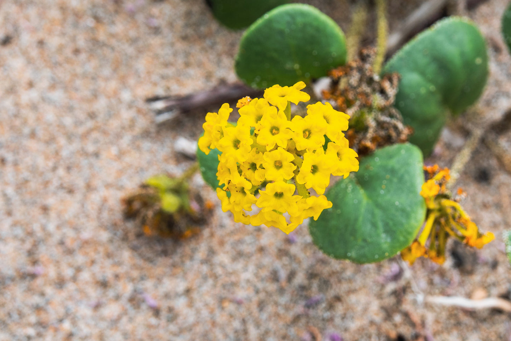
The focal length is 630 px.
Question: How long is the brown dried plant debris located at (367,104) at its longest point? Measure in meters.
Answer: ~0.03 m

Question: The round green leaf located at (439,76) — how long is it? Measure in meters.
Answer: ~0.04 m

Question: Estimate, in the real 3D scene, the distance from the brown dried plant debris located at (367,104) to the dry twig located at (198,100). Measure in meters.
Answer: ~0.07 m

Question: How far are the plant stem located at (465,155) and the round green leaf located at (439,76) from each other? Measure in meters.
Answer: ~0.04 m

